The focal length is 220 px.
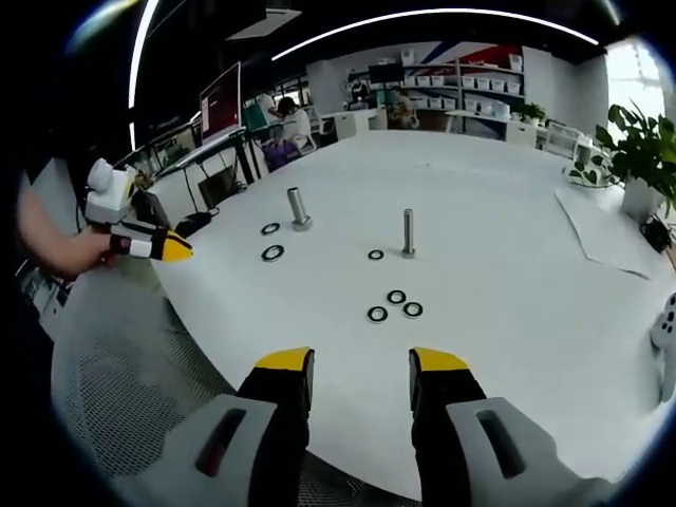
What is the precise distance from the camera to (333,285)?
246 mm

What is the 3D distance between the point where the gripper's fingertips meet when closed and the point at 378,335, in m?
0.065

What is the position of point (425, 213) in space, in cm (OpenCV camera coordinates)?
(11.6, -6.1, 33.7)

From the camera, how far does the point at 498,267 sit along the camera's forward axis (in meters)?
0.223

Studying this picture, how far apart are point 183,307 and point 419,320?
0.311 meters

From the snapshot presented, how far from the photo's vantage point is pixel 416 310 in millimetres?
203

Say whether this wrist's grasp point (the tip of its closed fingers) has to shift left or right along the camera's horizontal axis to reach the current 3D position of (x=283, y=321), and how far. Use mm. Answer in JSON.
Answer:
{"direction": "left", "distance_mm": 82}

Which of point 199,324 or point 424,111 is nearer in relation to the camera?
point 199,324

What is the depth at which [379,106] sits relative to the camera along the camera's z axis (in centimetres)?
349.1

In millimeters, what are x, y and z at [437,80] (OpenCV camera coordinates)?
(1952, -3909, 3688)

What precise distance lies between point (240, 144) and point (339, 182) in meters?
0.582

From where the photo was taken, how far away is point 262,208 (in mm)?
458

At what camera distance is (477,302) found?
0.195 metres

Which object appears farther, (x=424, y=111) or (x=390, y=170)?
(x=424, y=111)

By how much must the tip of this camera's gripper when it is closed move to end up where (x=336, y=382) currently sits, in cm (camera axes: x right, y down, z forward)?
(-2.4, 5.0, 3.0)

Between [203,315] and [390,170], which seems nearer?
[203,315]

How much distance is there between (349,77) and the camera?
13.163ft

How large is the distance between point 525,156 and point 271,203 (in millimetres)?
849

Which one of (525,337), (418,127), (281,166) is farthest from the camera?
(418,127)

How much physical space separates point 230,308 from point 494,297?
299 mm

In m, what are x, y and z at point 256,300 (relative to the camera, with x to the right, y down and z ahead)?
(-0.114, 0.057, 0.243)

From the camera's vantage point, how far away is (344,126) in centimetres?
322.9

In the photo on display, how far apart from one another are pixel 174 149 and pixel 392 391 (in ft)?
14.879

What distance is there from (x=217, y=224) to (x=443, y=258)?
46.7 cm

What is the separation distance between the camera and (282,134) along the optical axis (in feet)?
7.805

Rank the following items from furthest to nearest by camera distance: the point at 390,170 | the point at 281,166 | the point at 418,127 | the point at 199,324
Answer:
the point at 418,127 > the point at 281,166 > the point at 390,170 > the point at 199,324

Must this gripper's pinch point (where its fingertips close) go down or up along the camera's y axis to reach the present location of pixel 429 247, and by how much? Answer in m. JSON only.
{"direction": "up", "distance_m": 0.061}
